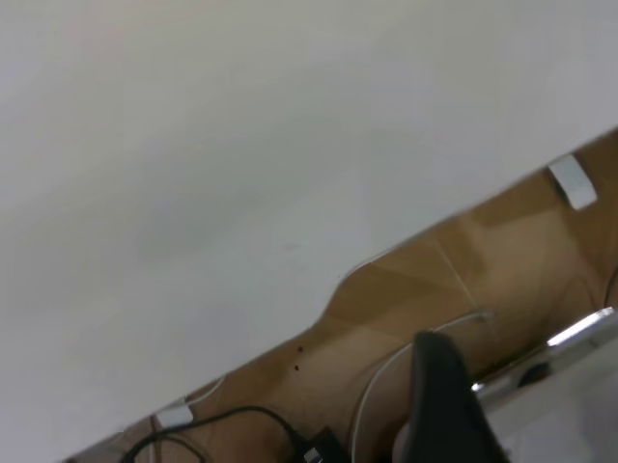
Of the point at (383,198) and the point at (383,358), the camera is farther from the point at (383,358).
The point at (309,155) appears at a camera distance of 16.8in.
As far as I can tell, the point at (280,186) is 16.5in from the camera.
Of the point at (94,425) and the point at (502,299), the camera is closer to the point at (94,425).
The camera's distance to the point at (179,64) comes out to 17.1in.
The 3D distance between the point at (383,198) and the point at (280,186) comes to 2.9in.
